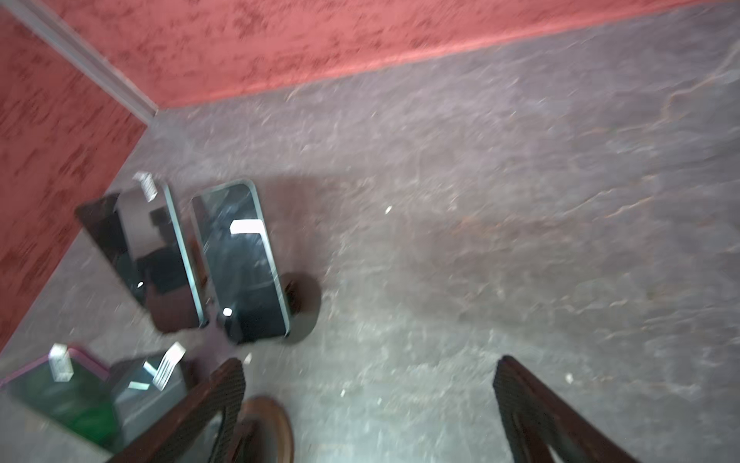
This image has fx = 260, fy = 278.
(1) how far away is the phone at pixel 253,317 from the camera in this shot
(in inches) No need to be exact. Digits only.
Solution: 10
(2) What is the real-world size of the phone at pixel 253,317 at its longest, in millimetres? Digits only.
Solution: 143
